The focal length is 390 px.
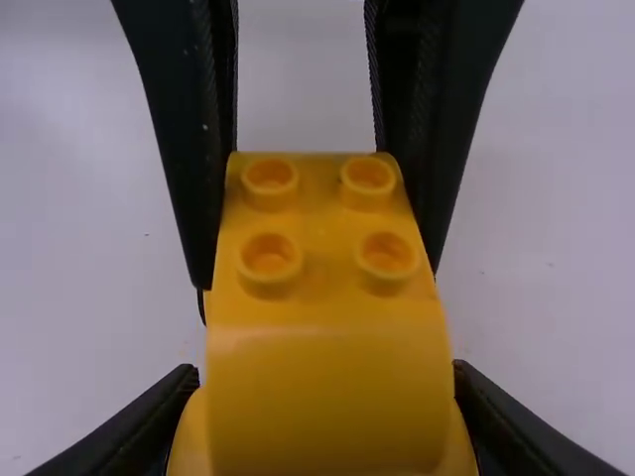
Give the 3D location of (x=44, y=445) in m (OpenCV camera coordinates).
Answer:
(-0.071, 0.052, 0.099)

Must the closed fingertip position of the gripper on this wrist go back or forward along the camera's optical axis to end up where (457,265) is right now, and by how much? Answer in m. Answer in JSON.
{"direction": "forward", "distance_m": 0.035}

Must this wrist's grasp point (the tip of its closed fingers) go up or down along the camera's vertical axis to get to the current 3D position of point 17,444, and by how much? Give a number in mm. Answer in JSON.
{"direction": "down", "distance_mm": 17}

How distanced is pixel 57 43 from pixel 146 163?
0.132 m

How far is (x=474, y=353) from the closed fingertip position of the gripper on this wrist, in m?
0.047

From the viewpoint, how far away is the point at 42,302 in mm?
123

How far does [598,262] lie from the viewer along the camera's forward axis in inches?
5.10

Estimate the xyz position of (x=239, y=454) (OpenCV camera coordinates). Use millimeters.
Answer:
(-11, 28, 52)

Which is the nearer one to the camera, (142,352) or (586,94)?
(142,352)

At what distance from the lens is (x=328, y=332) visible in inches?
2.02

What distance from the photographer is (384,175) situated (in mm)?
68

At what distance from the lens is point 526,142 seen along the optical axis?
0.166 m

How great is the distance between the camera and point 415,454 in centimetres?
5.5

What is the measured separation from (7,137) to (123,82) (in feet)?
0.192

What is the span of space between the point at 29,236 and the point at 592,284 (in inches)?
7.68

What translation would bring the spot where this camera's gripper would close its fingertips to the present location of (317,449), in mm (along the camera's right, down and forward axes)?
(-1, -7, -43)

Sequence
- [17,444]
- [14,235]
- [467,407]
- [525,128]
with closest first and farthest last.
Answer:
[467,407]
[17,444]
[14,235]
[525,128]

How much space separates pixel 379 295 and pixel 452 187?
24 millimetres

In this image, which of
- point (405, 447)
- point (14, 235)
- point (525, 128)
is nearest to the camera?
point (405, 447)

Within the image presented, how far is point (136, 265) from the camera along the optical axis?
13.2 centimetres

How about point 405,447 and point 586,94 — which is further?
point 586,94

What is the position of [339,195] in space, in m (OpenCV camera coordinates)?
(0.004, -0.008, 0.066)

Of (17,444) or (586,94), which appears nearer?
(17,444)

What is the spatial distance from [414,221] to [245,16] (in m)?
0.232

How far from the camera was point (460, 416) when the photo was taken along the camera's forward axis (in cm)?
6.9

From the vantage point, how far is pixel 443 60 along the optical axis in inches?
2.23

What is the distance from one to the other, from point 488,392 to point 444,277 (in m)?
0.058
